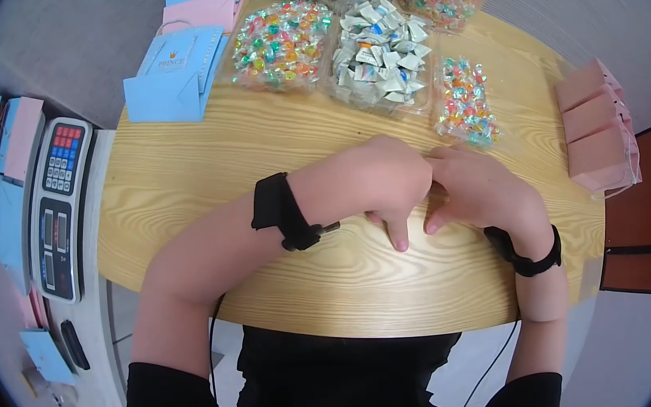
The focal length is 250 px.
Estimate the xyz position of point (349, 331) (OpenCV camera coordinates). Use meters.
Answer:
(0.028, 0.149, 0.263)

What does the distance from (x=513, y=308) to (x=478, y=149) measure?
0.247 metres

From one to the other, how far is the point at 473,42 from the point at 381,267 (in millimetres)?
399

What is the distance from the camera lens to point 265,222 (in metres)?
0.176

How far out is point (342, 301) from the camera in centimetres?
26.6

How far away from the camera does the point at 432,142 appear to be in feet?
0.968

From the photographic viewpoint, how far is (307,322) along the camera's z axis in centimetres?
26.1

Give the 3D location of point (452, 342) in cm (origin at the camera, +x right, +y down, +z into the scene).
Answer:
(25.2, 28.5, 39.6)

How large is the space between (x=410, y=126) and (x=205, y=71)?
278mm

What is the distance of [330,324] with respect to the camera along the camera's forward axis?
0.863ft

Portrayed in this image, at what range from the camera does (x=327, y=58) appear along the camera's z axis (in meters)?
0.266

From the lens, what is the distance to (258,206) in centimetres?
18.2

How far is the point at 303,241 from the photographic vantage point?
0.664 feet

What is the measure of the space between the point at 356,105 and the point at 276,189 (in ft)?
0.564

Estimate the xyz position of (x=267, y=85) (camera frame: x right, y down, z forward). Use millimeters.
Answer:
(-70, -142, 271)

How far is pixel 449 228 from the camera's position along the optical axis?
28.2 centimetres

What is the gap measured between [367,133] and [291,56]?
0.422 feet

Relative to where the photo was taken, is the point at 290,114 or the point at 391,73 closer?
the point at 391,73

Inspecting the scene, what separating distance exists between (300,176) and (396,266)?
0.162 meters

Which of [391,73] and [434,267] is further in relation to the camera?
[434,267]
